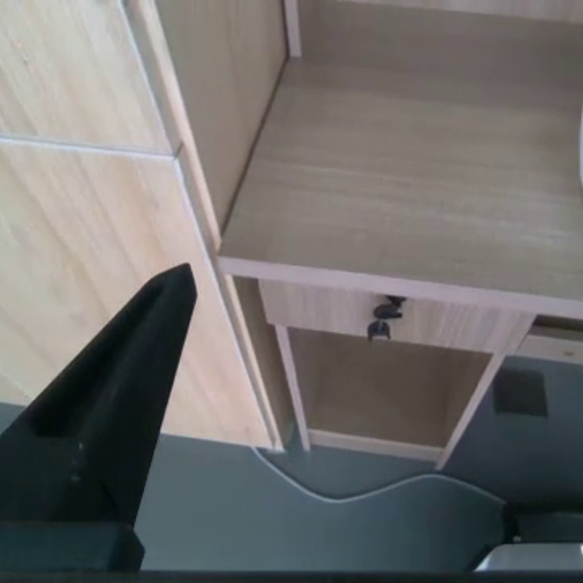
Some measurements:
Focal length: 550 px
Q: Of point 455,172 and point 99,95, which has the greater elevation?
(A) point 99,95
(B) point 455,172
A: (A) point 99,95
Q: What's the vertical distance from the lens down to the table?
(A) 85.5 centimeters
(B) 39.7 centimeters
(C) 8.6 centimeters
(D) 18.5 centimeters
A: (B) 39.7 centimeters
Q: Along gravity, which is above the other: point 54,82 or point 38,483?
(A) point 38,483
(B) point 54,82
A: (A) point 38,483
